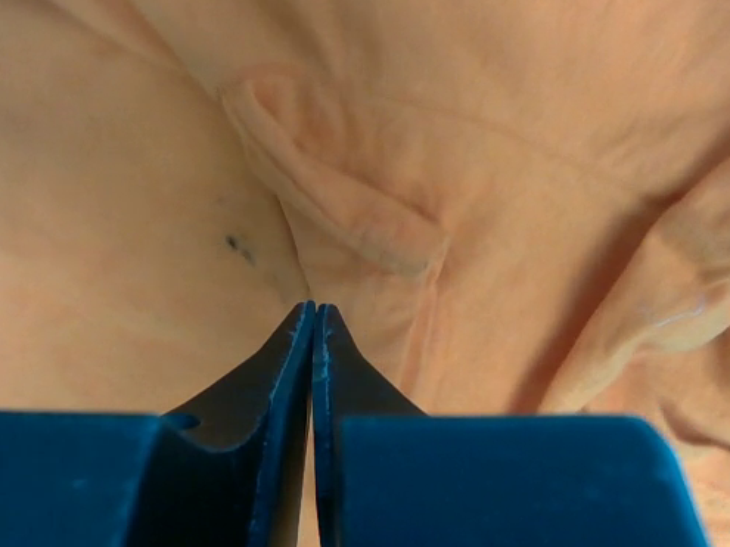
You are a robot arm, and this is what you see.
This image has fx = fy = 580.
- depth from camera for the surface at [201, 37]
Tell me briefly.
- 0.150 m from the camera.
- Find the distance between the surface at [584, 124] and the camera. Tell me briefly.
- Its depth is about 0.166 m.
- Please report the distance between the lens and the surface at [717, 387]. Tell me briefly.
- Its depth is about 0.208 m.
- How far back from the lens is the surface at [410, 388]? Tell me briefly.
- The camera is 0.092 m from the surface at [410, 388].
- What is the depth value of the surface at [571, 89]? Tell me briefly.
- Roughly 0.161 m from the viewpoint.
